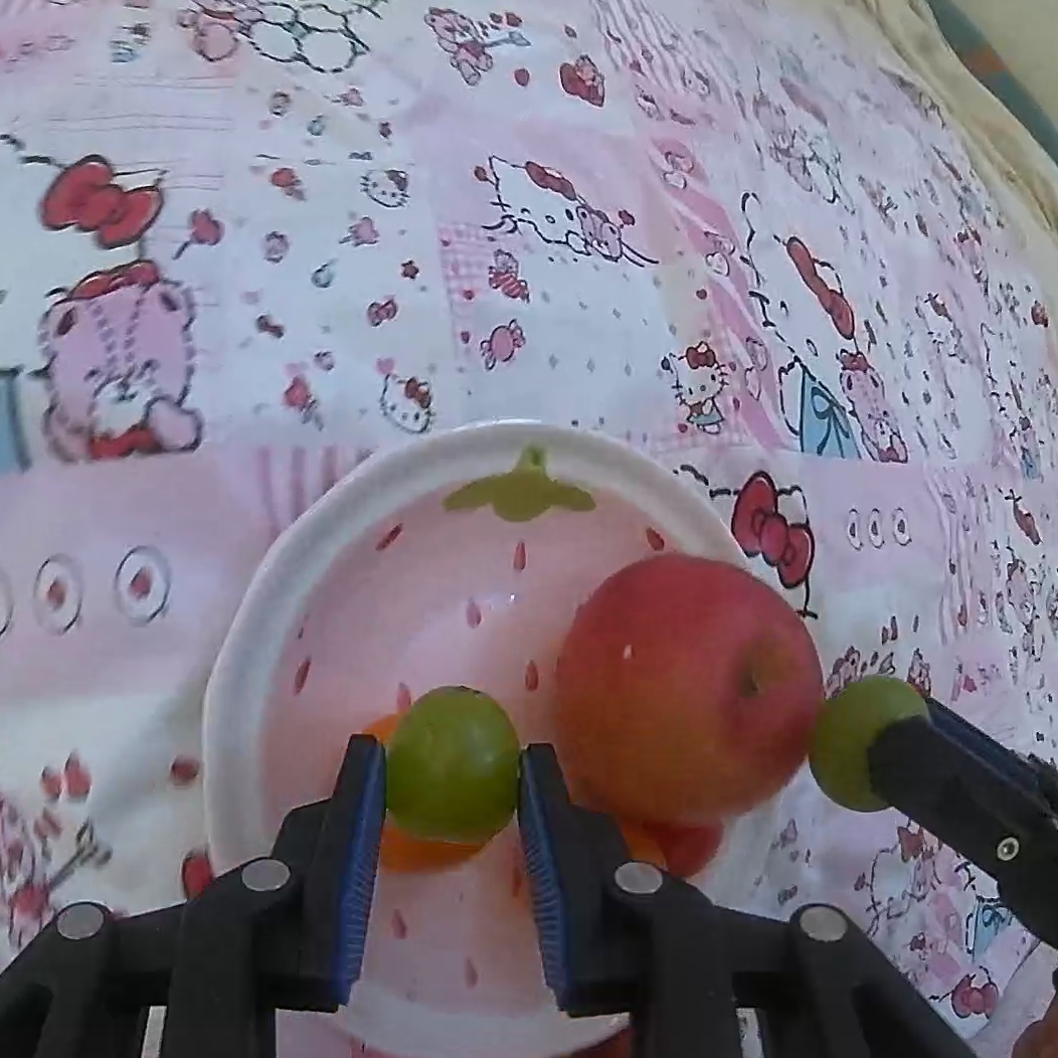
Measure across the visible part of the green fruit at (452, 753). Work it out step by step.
Real span ~ 3.5 cm
Endpoints: (447, 843), (456, 685)
Span in the image = sqrt((456 - 447)**2 + (843 - 685)**2) = 158 px
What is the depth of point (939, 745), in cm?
9.4
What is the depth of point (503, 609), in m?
0.192
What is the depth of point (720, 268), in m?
0.215
